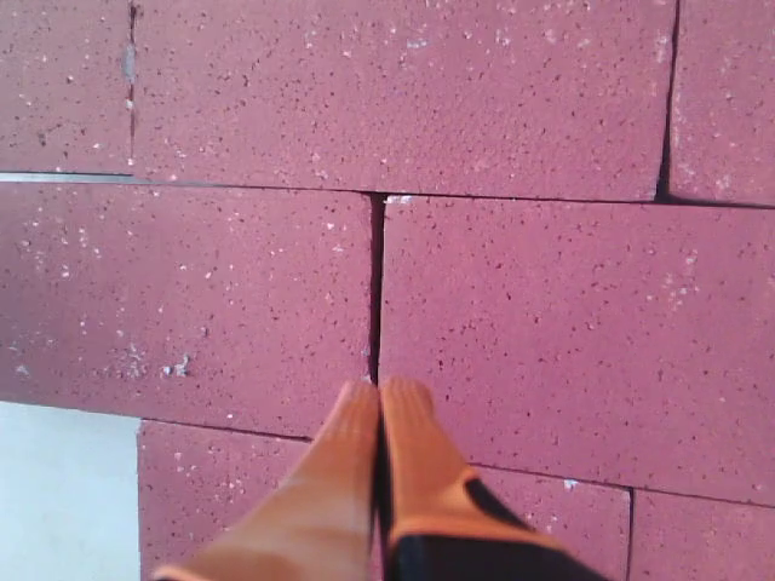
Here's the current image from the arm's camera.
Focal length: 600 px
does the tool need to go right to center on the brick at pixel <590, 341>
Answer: Yes
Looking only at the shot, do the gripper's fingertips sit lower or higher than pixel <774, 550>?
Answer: Higher
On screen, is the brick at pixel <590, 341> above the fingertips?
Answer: Yes
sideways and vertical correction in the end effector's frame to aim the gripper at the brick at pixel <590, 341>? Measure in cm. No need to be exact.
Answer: Right: 9 centimeters, down: 5 centimeters
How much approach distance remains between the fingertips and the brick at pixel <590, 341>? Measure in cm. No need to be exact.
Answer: Around 12 centimeters
